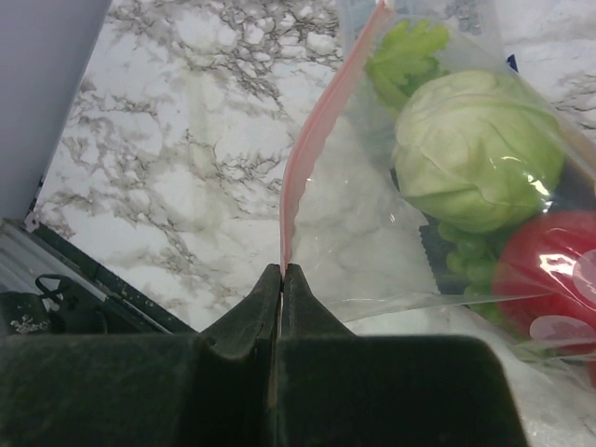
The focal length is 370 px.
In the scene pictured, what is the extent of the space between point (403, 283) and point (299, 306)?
273mm

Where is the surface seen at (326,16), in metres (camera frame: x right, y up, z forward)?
(0.030, 0.238, 0.413)

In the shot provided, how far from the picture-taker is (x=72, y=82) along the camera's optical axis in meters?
0.612

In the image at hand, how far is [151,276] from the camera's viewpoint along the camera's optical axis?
1.553ft

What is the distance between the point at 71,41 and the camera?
591 mm

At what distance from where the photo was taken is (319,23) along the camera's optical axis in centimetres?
41.6

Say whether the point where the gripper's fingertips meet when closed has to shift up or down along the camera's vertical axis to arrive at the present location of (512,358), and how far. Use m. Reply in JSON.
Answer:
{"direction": "down", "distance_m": 0.093}

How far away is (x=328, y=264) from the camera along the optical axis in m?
0.379

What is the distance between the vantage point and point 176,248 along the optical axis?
0.462 meters

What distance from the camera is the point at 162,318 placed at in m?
0.461

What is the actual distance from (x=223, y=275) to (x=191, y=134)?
0.188m

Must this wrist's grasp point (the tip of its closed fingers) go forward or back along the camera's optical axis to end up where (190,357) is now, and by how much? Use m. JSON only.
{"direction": "back", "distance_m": 0.113}

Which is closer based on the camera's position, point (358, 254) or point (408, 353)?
point (408, 353)

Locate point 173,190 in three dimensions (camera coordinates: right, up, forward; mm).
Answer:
(-165, 46, 475)

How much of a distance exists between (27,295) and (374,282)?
38.5 centimetres

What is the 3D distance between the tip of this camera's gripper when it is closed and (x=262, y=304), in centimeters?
4.9

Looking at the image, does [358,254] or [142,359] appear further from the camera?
[358,254]

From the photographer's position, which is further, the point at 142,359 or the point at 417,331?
the point at 417,331

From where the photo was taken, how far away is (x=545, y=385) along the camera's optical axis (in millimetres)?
295

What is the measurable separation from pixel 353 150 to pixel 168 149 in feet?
0.837

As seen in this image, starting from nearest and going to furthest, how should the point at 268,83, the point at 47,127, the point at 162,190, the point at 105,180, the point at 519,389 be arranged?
1. the point at 519,389
2. the point at 268,83
3. the point at 162,190
4. the point at 105,180
5. the point at 47,127

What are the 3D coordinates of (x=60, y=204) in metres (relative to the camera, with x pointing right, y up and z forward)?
(-0.375, 0.033, 0.564)

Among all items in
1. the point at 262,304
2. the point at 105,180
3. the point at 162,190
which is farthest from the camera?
the point at 105,180

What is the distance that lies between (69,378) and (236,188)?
412 mm

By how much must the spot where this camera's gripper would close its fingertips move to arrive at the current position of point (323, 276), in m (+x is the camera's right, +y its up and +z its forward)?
(0.030, -0.033, 0.230)

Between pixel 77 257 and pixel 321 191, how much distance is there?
0.393 metres

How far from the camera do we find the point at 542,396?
0.968ft
